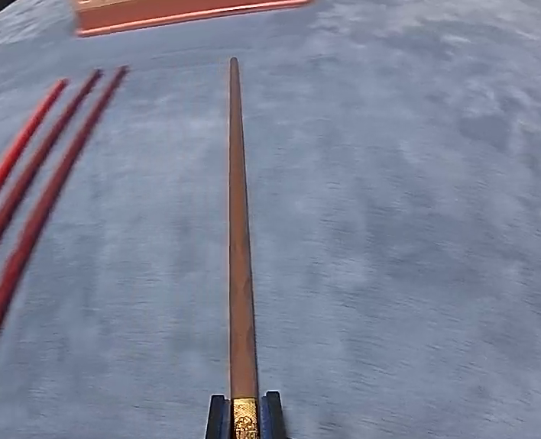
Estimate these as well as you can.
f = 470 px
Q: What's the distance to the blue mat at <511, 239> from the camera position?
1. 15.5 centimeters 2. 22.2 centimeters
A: 1
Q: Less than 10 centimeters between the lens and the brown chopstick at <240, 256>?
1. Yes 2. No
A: 2
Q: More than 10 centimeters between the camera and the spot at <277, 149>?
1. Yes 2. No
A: 1
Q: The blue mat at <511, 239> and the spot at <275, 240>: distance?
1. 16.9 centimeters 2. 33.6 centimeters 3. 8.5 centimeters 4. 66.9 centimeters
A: 3
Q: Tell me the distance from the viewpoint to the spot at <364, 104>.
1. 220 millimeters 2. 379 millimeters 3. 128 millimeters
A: 1
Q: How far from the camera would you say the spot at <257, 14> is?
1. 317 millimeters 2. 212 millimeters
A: 1
